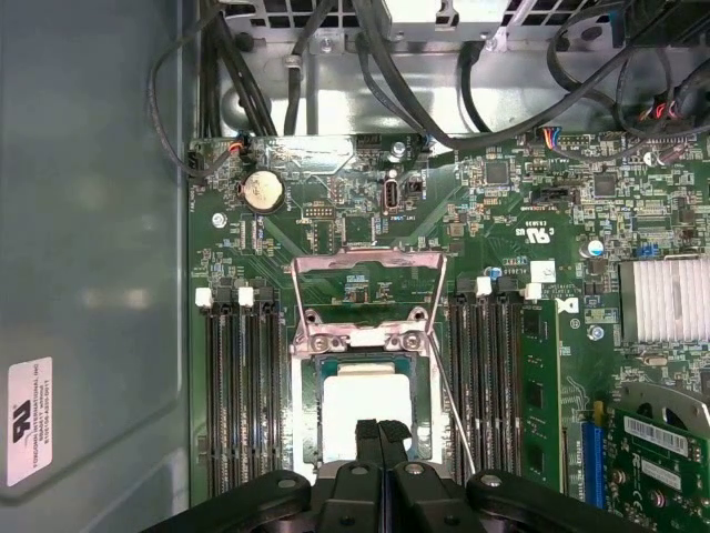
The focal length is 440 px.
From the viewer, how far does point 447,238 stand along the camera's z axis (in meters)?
0.231

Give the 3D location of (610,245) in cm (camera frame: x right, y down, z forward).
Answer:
(13.7, -1.3, 23.2)

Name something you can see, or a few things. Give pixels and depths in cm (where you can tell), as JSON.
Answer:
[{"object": "silver heatsink", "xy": [666, 301], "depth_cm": 22.1}, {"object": "case wall", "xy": [90, 245], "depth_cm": 14.5}, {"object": "cpu cover", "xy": [333, 262]}, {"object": "green card", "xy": [666, 468], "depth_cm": 17.5}]

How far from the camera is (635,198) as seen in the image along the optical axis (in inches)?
9.18

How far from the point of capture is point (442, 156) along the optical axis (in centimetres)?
23.3

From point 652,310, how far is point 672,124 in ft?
0.324

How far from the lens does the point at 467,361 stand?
0.225 meters

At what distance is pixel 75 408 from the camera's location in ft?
0.444

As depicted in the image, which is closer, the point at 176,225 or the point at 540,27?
the point at 176,225

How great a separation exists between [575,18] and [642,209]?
0.347ft

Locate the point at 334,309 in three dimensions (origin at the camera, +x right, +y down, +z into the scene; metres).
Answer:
(-0.009, 0.019, 0.227)

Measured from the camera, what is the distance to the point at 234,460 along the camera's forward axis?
220mm

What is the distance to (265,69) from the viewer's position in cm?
25.1

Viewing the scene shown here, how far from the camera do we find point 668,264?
22.3cm

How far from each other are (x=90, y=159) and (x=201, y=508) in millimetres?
116

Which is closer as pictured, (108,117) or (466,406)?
(108,117)

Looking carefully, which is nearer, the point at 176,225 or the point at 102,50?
the point at 102,50

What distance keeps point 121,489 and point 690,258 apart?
0.285m
